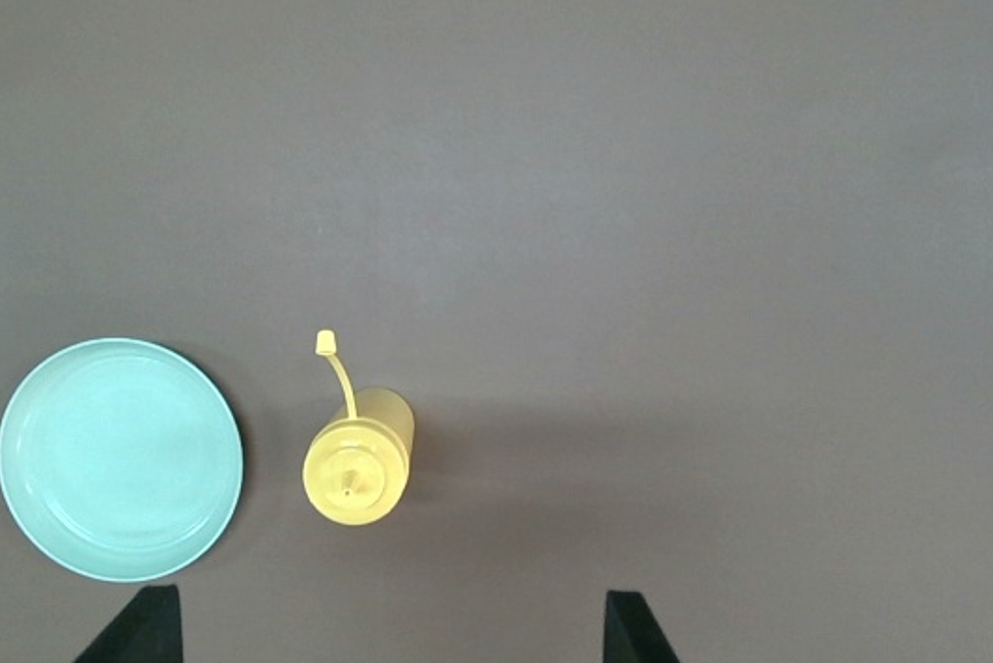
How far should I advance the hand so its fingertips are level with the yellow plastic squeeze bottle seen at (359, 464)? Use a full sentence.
Only counting the approach direction, the yellow plastic squeeze bottle seen at (359, 464) is forward of the fingertip plane by 25.4 cm.
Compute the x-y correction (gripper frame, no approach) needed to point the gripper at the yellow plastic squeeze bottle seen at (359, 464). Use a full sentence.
The in-plane displacement from the gripper axis to the yellow plastic squeeze bottle seen at (359, 464) amounts to 3.8 cm left and 3.9 cm down.
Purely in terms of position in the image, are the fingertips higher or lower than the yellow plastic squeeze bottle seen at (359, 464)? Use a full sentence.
The fingertips are lower in the image.
